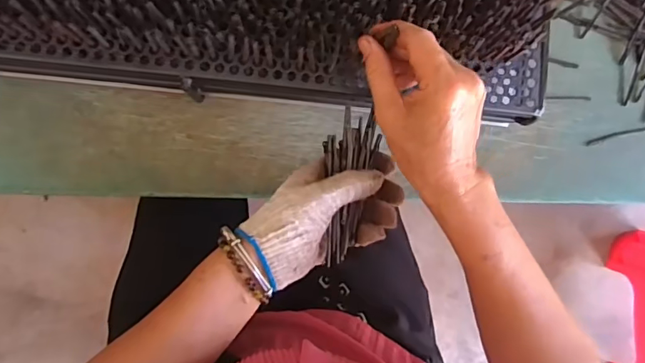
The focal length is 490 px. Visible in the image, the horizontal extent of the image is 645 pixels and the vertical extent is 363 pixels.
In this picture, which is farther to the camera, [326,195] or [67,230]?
[67,230]

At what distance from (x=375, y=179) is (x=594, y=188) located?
0.963 ft

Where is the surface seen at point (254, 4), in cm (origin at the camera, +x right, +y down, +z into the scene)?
(-5.2, -13.6, 37.2)

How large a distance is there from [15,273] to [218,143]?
0.803m

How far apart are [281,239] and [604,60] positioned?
0.414 m

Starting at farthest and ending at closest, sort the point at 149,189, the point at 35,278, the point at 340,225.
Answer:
the point at 35,278, the point at 149,189, the point at 340,225

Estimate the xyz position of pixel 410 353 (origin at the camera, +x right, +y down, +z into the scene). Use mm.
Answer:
(87, 170, 481)

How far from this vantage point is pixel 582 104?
20.46 inches

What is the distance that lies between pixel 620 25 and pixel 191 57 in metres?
0.459

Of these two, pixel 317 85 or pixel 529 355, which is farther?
pixel 317 85

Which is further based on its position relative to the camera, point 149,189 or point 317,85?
point 149,189

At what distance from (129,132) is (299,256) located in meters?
0.223

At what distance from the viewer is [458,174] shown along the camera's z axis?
13.15 inches

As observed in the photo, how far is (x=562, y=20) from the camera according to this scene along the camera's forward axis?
19.90 inches

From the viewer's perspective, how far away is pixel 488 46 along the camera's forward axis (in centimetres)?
41.6

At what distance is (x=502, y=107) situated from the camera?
0.431 m

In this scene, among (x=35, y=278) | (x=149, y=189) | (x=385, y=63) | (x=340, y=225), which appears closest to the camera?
(x=385, y=63)

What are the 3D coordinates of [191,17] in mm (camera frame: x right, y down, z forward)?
(-101, -127, 377)

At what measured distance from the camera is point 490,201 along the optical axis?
344 mm

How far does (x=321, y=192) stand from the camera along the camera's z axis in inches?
14.60

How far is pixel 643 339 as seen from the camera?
109.2 centimetres

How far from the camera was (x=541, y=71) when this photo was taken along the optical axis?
0.426 m

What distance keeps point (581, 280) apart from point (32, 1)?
1258 millimetres
